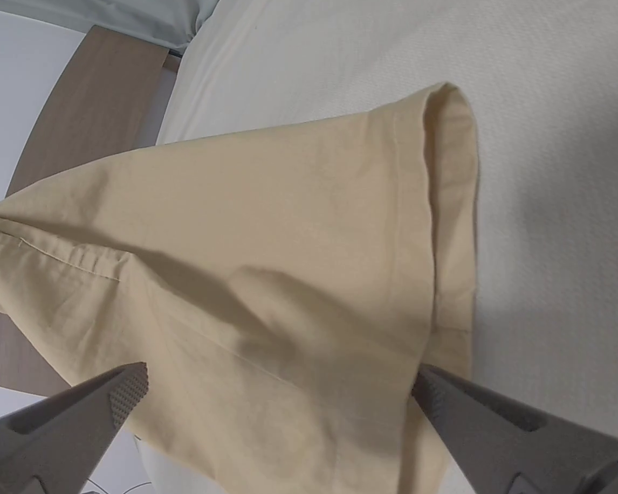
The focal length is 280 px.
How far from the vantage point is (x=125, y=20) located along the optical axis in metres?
0.823

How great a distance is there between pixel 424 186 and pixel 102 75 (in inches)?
51.88

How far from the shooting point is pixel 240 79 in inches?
13.27

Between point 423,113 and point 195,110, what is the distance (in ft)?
1.764

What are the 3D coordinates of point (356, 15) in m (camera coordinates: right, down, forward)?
(0.041, -0.173, 0.171)

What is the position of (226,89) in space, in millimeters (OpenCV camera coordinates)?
(-121, -239, 374)

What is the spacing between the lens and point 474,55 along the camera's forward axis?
101mm

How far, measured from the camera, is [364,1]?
0.166 meters

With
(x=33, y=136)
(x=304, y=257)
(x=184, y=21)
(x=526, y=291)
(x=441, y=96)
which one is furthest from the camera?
(x=184, y=21)

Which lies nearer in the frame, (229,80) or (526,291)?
(526,291)

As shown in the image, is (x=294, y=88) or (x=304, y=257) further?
(x=294, y=88)

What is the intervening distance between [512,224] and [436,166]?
40mm

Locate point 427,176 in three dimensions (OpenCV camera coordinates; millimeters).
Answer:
(50, -28, 110)

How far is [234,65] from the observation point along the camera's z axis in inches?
14.85

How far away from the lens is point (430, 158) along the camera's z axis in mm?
114

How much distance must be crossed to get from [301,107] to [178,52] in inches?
51.50

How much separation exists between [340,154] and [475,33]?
0.092 m

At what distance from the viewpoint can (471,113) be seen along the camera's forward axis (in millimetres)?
103

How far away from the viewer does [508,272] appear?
88mm

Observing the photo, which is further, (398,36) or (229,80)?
(229,80)

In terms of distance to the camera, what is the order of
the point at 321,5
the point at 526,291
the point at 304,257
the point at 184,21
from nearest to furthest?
1. the point at 526,291
2. the point at 304,257
3. the point at 321,5
4. the point at 184,21

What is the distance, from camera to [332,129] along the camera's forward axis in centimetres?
14.9

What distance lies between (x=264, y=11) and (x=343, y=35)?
0.879 ft
